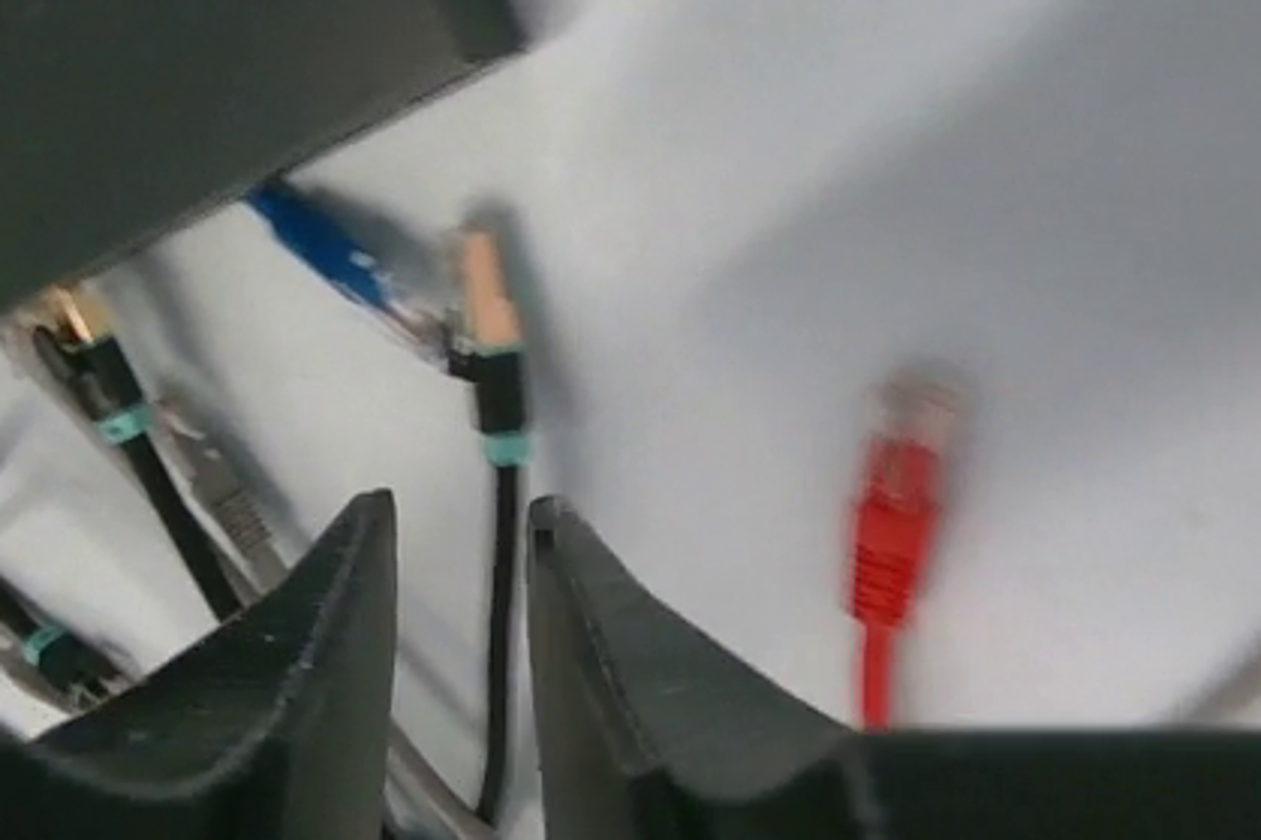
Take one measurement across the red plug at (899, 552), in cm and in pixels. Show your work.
Real span: about 1.3 cm
Opposite edges: (852, 542), (929, 559)
Apparent span = sqrt((929 - 852)^2 + (559 - 542)^2) = 79 px
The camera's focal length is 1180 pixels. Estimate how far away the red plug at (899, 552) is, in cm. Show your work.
Depth = focal length * real span / apparent span = 1180 * 1.3 / 79 = 19.4 cm
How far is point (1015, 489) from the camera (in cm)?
19.3
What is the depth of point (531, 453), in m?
0.237
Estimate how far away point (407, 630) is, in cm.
27.3
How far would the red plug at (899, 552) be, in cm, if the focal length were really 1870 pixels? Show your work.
Depth = focal length * real span / apparent span = 1870 * 1.3 / 79 = 30.8 cm
